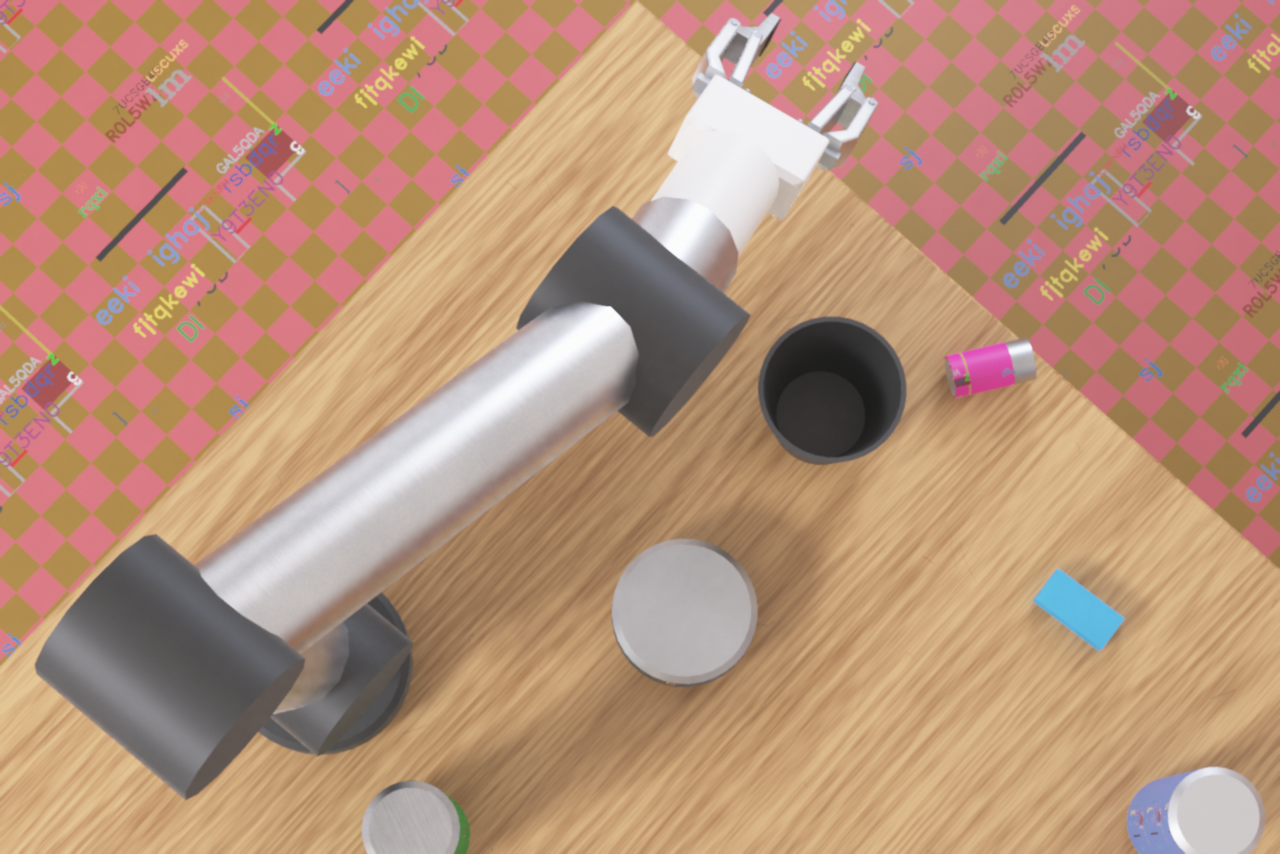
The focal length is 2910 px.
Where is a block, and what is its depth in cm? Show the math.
Pixel: (1078, 609)
Opposite edges: (1045, 584), (1111, 635)
Size in pixels = √((1111 - 1045)² + (635 - 584)²) = 83 px
Real size ≈ 4.9 cm
Distance = focal length × real size / size in pixels = 2910 × 4.9 / 83 = 171.8 cm
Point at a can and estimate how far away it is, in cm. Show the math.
Pixel: (684, 612)
Opposite edges: (685, 539), (685, 686)
Size in pixels = 686 - 539 = 147 px
Real size ≈ 8.5 cm
Distance = focal length × real size / size in pixels = 2910 × 8.5 / 147 = 168.3 cm
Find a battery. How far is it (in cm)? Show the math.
Pixel: (990, 367)
Opposite edges: (947, 378), (1033, 357)
Size in pixels = √((1033 - 947)² + (378 - 357)²) = 89 px
Real size ≈ 5.3 cm
Distance = focal length × real size / size in pixels = 2910 × 5.3 / 89 = 173.3 cm
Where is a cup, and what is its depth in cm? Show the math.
Pixel: (831, 390)
Opposite edges: (794, 326), (870, 452)
Size in pixels = √((870 - 794)² + (452 - 326)²) = 147 px
Real size ≈ 8.6 cm
Distance = focal length × real size / size in pixels = 2910 × 8.6 / 147 = 170.2 cm
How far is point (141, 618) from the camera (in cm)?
127.1
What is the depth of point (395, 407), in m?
1.745
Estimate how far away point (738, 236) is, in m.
1.539
